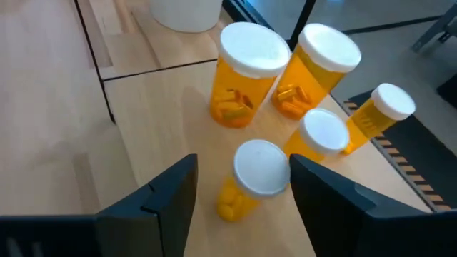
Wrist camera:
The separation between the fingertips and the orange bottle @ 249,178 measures 14 millimetres.
